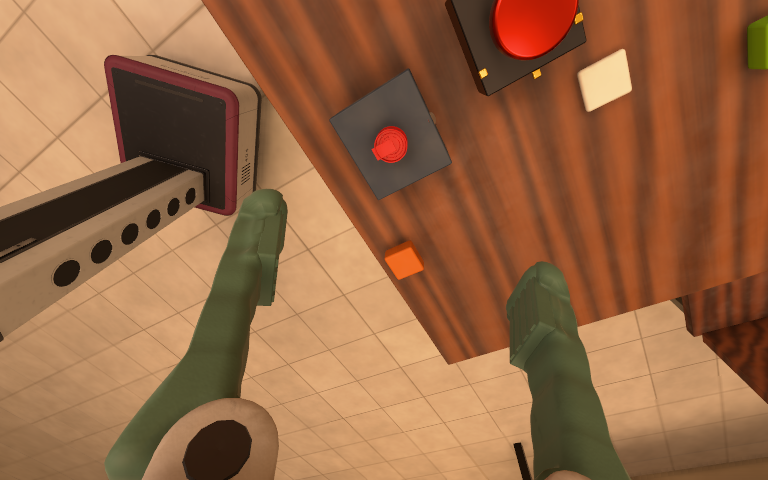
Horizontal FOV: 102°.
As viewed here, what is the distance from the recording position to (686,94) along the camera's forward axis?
14.38 inches

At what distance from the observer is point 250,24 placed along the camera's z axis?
0.362m

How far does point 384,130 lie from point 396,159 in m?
0.034

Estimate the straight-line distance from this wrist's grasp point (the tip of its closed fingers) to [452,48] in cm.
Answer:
32.7

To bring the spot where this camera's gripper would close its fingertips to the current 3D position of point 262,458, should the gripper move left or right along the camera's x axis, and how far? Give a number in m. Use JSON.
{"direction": "left", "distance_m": 0.028}

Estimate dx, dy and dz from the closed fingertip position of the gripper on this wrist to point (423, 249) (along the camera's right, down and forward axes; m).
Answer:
(0.055, 0.009, 0.363)

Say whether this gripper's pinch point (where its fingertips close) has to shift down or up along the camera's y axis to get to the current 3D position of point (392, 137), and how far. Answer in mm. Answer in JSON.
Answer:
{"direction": "up", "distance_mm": 116}

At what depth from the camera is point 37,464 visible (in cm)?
284.2

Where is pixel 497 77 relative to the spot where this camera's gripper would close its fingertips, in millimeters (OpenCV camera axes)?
(108, -173, 185)

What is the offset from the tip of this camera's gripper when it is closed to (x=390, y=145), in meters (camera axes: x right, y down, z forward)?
(-0.002, -0.108, 0.200)

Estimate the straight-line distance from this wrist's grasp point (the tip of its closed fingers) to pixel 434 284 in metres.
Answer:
0.410

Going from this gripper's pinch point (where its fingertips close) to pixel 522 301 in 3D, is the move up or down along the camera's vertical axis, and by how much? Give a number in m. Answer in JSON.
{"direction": "down", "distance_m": 0.018}

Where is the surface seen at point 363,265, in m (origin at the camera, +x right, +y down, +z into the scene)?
(-0.096, 0.119, 1.454)

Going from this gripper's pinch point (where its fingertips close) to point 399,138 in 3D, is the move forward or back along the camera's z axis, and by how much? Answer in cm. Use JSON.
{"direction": "forward", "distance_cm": 19.8}

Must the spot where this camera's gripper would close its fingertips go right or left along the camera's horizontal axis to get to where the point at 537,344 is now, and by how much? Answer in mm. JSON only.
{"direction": "right", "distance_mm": 42}

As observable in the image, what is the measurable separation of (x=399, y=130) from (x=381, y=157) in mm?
34

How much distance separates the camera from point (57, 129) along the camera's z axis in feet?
4.047

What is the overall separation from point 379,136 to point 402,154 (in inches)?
1.23

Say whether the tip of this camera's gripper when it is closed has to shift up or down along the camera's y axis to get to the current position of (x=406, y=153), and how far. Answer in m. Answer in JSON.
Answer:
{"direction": "up", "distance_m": 0.105}

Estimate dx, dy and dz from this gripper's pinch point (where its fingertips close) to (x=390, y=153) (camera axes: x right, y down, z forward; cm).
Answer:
(-0.1, -10.0, 20.4)
